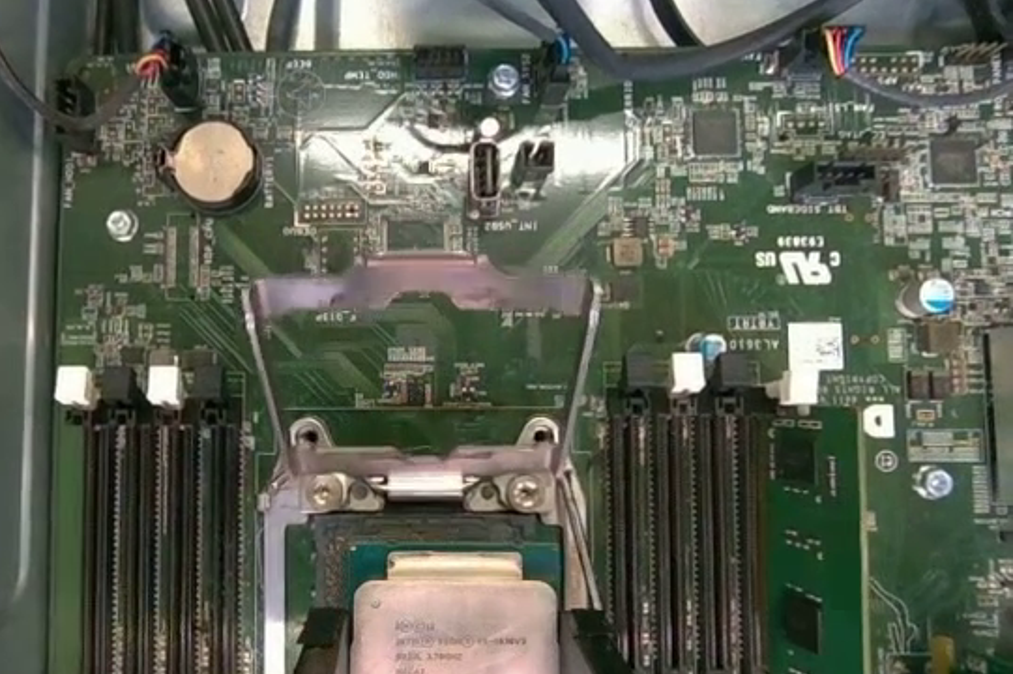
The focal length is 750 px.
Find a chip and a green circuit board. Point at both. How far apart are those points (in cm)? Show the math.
Chip: pixel (716, 126), depth ≈ 18.2 cm
Green circuit board: pixel (665, 199), depth ≈ 18.1 cm
Gap in the image plane ≈ 2.2 cm
Depth gap = 18.2 - 18.1 = 0.1 cm
Total distance = sqrt(gap in the image plane^2 + depth gap^2) = sqrt(2.2^2 + 0.1^2) = 2.2 cm
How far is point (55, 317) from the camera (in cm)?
18.1
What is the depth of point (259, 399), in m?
0.179
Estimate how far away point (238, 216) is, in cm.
18.2
